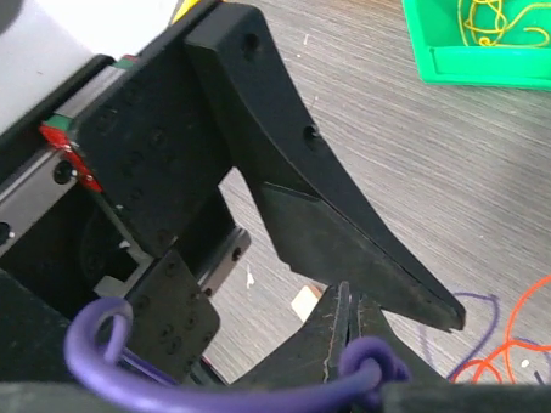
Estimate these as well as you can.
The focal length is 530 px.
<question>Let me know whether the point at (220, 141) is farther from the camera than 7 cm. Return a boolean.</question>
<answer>True</answer>
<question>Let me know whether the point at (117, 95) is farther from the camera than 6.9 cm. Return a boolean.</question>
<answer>True</answer>
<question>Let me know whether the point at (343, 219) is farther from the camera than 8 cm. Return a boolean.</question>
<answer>True</answer>
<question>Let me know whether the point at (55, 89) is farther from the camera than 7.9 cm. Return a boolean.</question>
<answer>True</answer>
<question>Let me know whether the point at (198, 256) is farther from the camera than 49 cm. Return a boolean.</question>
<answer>False</answer>
